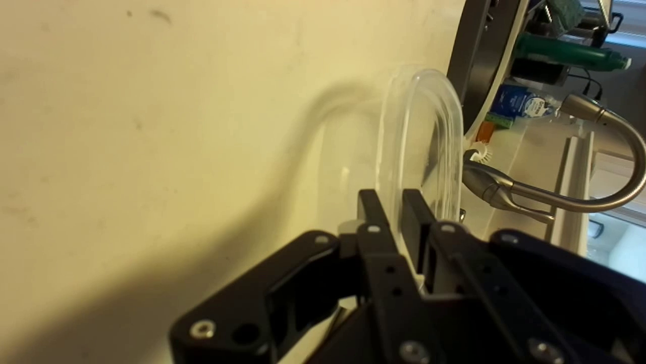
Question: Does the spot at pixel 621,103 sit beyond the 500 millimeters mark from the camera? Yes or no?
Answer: yes

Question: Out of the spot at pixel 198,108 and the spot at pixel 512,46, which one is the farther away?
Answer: the spot at pixel 512,46

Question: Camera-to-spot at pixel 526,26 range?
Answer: 1094 millimeters

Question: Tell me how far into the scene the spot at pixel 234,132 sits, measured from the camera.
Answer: 155 millimeters

